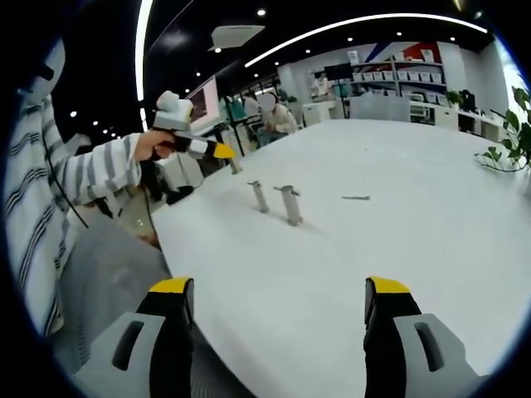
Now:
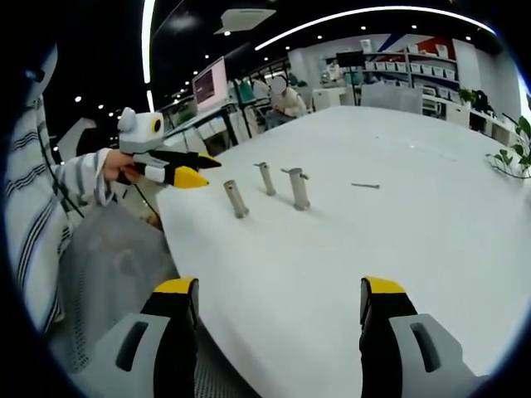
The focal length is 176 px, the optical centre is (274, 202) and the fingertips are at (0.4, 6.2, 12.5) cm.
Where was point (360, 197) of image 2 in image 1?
[351, 209]
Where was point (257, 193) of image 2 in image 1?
[251, 211]
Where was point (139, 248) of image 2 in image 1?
[137, 265]
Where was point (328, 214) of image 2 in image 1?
[320, 228]
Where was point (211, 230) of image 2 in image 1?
[207, 246]
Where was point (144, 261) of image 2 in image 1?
[142, 278]
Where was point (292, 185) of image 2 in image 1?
[284, 202]
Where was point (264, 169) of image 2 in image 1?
[257, 187]
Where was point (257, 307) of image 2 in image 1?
[254, 315]
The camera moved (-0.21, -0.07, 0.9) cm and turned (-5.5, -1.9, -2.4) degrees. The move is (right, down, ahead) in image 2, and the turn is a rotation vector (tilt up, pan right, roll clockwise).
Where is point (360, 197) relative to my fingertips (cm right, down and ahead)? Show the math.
In image 1: (351, 209)
Lens distortion: small
Corrected for the turn = (351, 209) rotated by (5.5, 1.9, 2.4) degrees = (358, 195)
Shift in x = 358 − 360 = -2 px, too small to triangulate
Depth by eye ≈ 26.0 cm
Right of the camera ≈ 13.9 cm
Down from the camera ≈ -0.9 cm
From the fingertips = (right, down, depth) − fingertips = (13.9, -0.9, 26.0) − (0.4, 6.2, 12.5) = (13.5, -7.1, 13.5) cm
Between the fingers? no
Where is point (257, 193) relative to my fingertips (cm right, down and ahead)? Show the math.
In image 1: (251, 211)
Lens distortion: small
Corrected for the turn = (251, 211) rotated by (5.5, 1.9, 2.4) degrees = (257, 193)
Shift in x = 257 − 257 = 0 px, too small to triangulate
Depth by eye ≈ 34.7 cm
Right of the camera = (x − centre x) × depth / focal length = (257 − 274) × 34.7 / 176 = -3.4 cm
Down from the camera = (y − centre y) × depth / focal length = (193 − 202) × 34.7 / 176 = -1.8 cm
From the fingertips = (right, down, depth) − fingertips = (-3.4, -1.8, 34.7) − (0.4, 6.2, 12.5) = (-3.8, -8.0, 22.2) cm
Between the fingers? no
